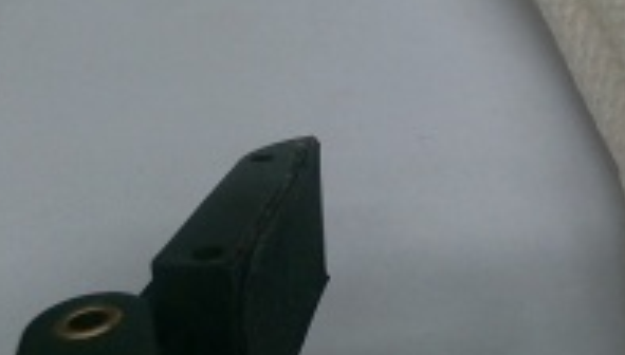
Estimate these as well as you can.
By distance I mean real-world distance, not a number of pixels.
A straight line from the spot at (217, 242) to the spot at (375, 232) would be 0.069 metres long.
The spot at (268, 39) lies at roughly 0.171 metres from the camera.
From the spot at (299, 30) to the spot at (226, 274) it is 0.113 metres.
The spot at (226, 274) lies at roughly 0.069 metres from the camera.
